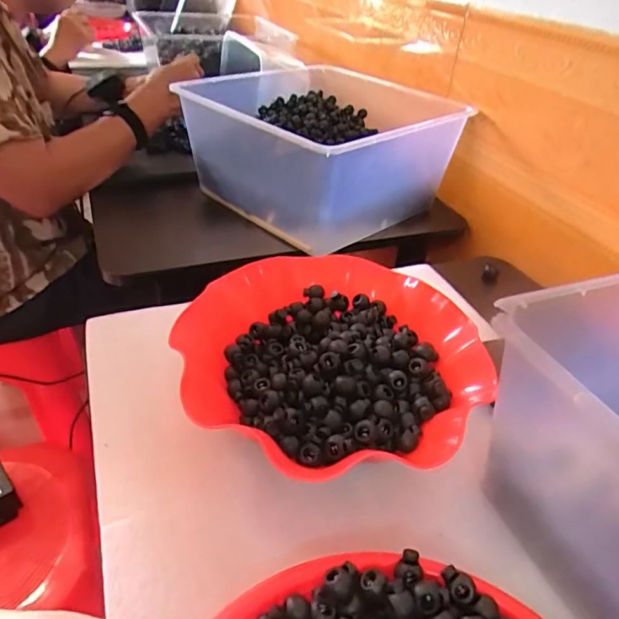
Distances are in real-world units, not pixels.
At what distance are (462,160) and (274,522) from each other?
1.962 ft

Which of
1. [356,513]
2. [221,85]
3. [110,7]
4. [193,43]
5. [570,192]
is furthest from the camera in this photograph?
[110,7]

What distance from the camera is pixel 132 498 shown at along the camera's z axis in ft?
1.097

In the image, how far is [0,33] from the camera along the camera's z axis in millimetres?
707

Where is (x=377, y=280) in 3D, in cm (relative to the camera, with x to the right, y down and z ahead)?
(6.2, -2.6, 45.8)

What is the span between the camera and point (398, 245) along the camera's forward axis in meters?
0.689

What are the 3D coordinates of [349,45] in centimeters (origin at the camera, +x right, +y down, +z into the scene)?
(8.3, -54.4, 103.6)

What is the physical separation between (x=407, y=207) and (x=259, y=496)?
0.480 metres

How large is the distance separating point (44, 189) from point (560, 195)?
25.64 inches

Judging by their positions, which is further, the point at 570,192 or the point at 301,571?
the point at 570,192

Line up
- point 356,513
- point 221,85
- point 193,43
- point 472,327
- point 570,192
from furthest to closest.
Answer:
point 193,43
point 221,85
point 570,192
point 472,327
point 356,513

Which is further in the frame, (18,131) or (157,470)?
(18,131)

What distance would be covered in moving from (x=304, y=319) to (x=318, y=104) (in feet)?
1.635

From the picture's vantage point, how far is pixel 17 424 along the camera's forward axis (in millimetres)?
1227

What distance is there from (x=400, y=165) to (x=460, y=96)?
0.621ft

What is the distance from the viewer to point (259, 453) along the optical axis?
352 mm

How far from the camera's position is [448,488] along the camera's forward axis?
1.179 feet

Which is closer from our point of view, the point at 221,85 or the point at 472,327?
the point at 472,327

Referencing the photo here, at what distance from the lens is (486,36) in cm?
64.5

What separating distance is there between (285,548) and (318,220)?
0.395 meters

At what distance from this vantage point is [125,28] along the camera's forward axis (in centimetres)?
134.9

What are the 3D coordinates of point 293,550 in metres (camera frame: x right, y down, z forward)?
(-0.009, 0.146, 0.306)

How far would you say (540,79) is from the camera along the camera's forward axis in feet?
1.906
